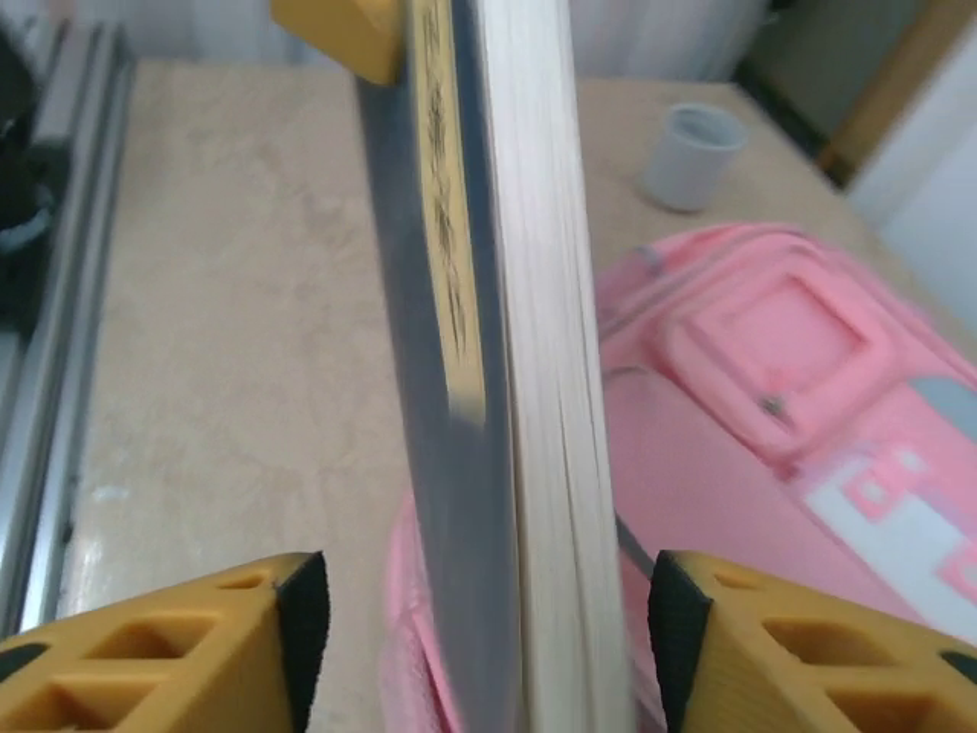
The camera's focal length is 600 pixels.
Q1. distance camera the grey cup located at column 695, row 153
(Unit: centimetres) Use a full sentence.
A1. Seen from the camera, the grey cup located at column 695, row 153 lies at a depth of 52.0 centimetres.

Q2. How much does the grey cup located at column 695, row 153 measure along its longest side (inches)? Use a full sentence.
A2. From one end to the other, the grey cup located at column 695, row 153 is roughly 3.8 inches.

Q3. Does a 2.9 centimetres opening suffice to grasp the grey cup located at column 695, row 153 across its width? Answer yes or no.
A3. no

